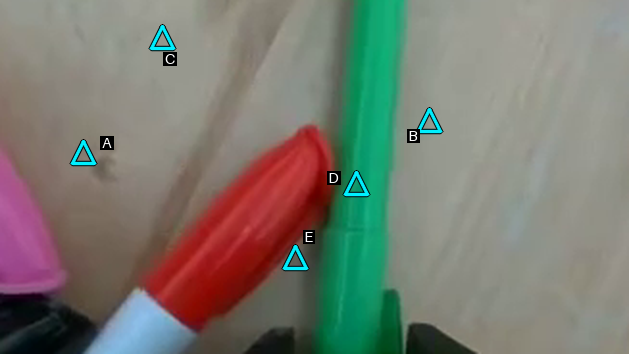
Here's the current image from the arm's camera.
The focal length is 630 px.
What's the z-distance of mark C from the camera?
About 4.2 in from the camera.
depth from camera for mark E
I'd estimate 4.3 in.
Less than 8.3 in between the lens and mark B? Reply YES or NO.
YES
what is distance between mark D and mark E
~0.7 in
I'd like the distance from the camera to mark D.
The depth is 4.1 in.
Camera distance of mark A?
Somewhere near 4.0 in.
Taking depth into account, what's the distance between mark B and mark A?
Just about 2.5 in.
